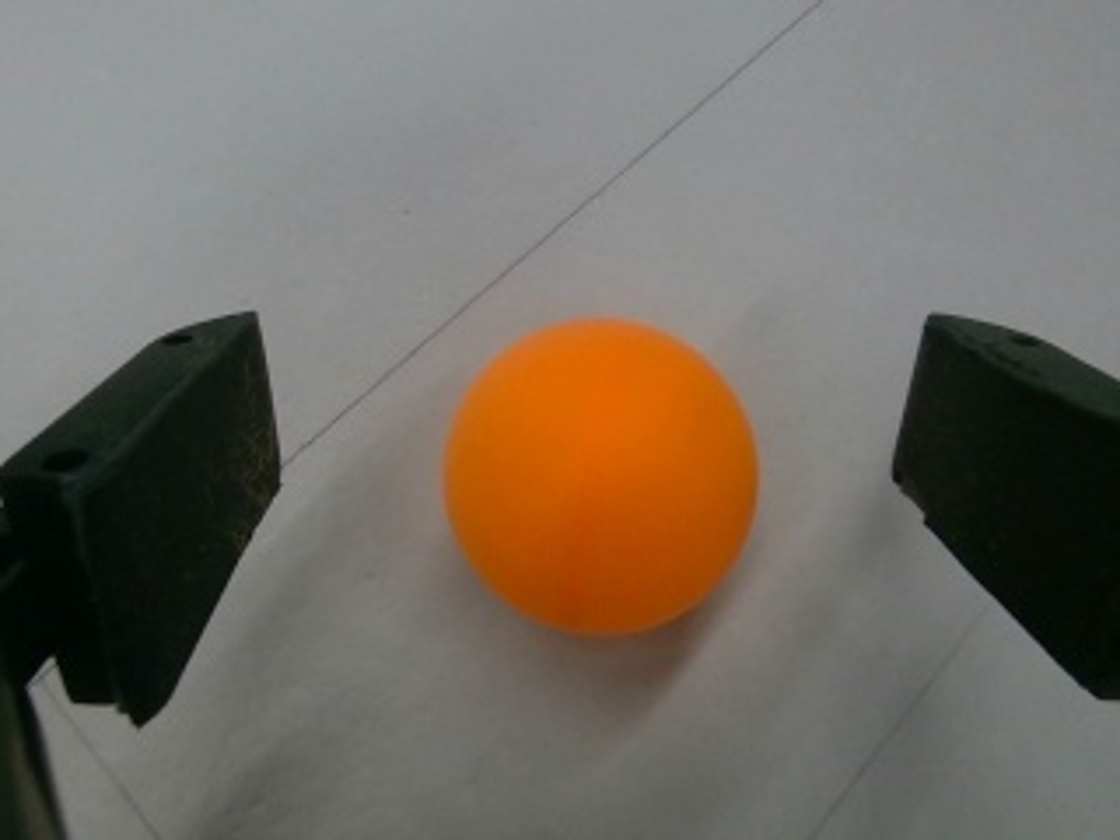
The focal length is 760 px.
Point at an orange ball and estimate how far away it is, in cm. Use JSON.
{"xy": [600, 474], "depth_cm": 8.3}
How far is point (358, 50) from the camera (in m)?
0.15
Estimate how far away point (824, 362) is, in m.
0.13
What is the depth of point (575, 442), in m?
0.08
